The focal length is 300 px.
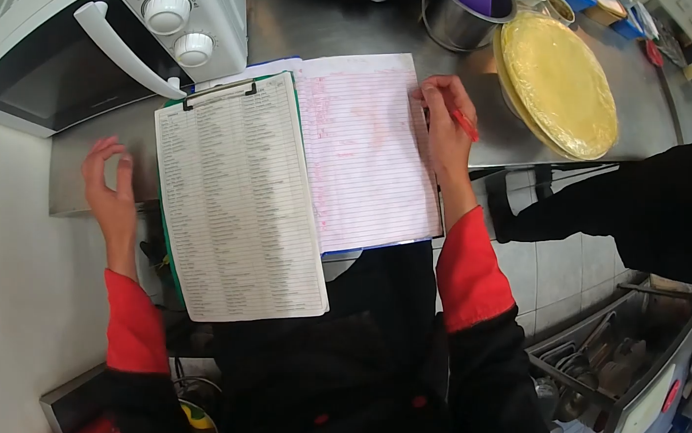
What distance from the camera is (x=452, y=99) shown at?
1.169 ft

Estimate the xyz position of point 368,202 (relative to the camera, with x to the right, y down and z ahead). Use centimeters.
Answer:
(3.0, -1.9, 40.3)

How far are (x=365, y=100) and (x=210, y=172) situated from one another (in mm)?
236

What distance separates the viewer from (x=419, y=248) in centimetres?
61.1

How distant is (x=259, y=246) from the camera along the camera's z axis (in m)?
0.383

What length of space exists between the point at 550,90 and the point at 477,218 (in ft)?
0.680

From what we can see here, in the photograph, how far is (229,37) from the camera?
303 mm

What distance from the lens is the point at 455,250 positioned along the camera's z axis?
1.220 feet

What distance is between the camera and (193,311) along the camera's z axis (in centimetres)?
39.6

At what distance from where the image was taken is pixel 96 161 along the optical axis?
288 mm

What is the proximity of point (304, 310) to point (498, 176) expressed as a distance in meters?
1.213

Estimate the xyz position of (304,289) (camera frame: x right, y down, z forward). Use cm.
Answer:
(-5.4, 9.5, 38.6)

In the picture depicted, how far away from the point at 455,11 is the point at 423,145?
22.4 cm

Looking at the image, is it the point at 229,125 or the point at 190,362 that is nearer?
the point at 229,125

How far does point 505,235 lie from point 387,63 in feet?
3.627

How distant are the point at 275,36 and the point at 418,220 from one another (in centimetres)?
35.7

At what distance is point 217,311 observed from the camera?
0.393m

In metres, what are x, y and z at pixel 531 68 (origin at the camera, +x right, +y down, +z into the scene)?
(0.254, -0.192, 0.312)

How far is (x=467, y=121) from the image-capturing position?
13.19 inches

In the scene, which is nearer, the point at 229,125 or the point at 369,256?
the point at 229,125
